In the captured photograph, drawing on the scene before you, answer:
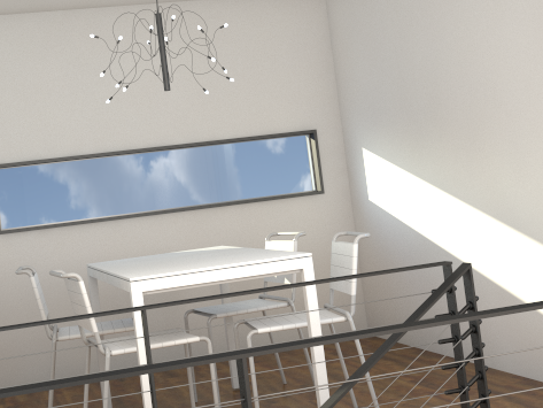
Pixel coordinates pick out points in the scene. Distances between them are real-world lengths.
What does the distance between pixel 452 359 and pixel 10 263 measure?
2.55 meters

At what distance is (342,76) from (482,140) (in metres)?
1.72

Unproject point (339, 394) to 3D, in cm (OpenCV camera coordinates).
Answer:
(18, 52, 285)

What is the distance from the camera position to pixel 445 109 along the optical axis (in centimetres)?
512

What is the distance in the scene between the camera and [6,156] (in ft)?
19.3

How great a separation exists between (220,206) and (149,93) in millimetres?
814

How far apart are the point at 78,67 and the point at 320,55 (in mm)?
1541

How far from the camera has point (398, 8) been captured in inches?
216

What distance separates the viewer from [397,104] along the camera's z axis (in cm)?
565

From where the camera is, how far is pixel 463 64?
16.0ft

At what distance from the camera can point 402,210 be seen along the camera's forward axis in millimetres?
5774

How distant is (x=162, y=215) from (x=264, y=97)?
98 centimetres

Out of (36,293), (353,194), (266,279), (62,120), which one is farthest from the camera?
(353,194)

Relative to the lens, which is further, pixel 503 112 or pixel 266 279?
pixel 266 279

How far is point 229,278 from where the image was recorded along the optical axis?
3790 mm

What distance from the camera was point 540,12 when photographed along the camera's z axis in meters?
4.22

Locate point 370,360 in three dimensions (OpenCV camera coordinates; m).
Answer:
(0.27, 0.44, 2.90)

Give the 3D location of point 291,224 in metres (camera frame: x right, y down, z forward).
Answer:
(0.12, 0.13, 6.38)

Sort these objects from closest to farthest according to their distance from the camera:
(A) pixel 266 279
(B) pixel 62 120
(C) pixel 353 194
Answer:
1. (A) pixel 266 279
2. (B) pixel 62 120
3. (C) pixel 353 194

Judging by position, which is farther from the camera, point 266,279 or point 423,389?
point 266,279

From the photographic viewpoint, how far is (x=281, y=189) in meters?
6.46

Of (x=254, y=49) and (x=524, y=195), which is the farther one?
(x=254, y=49)

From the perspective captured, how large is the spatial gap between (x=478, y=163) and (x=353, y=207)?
66.3 inches
